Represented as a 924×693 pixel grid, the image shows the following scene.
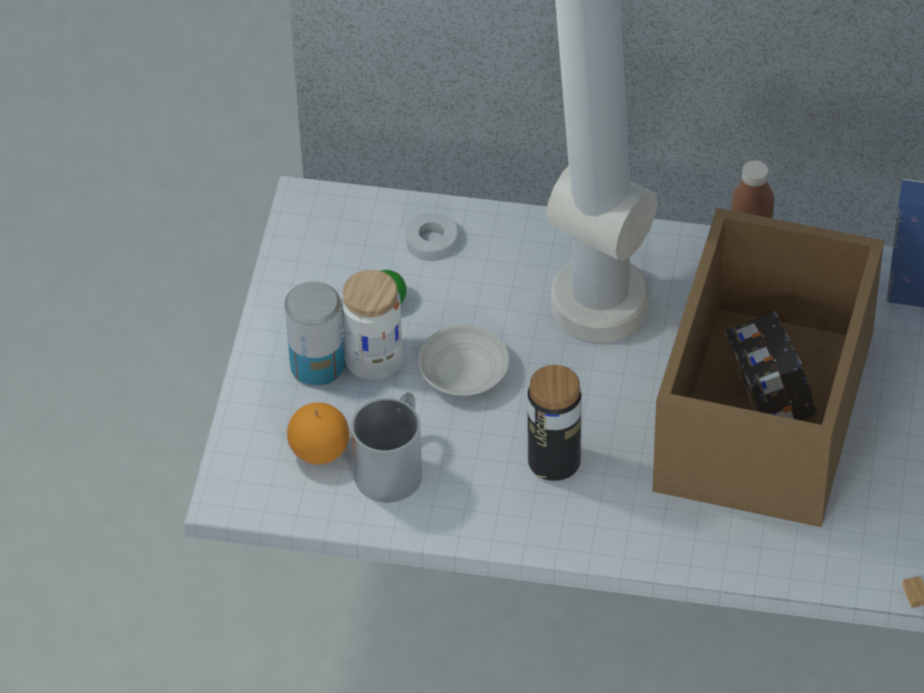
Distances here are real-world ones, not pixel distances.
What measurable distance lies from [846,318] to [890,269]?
8.1cm

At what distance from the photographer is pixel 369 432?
3.944 m

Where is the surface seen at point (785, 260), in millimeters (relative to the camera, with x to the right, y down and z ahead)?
(382, -101, 4004)

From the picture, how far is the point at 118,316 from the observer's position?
4.959m

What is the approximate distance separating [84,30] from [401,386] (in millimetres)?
1497

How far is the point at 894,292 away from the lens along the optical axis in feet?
13.432

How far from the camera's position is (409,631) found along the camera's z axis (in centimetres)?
459.4

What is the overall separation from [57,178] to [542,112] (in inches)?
42.97

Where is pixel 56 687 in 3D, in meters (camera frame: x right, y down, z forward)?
(-0.544, 0.457, 4.547)

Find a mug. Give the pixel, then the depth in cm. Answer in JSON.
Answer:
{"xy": [387, 449], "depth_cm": 397.7}

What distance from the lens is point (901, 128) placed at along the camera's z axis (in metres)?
4.225

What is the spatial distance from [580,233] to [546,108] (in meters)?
0.392

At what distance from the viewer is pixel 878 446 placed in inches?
156.35

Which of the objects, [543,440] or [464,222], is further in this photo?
[464,222]

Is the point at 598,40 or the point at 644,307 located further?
the point at 644,307

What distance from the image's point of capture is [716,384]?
4031 millimetres

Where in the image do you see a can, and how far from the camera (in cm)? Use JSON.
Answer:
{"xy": [315, 333], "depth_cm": 396.5}

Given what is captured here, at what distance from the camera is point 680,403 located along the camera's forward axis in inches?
149.65
